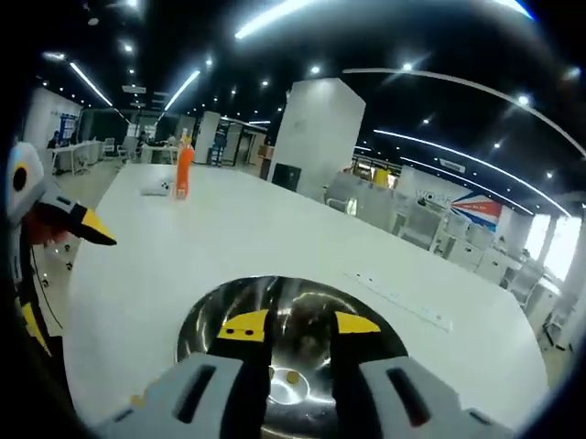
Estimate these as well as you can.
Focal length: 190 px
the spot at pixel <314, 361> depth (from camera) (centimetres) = 16.3
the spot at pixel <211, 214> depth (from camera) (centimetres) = 58.0
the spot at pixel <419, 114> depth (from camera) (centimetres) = 295.9
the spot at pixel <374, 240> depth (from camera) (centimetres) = 75.2
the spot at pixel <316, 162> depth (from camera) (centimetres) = 284.6
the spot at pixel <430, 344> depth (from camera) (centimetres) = 23.9
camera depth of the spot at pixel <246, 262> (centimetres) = 38.6
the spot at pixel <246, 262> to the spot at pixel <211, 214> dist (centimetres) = 28.6
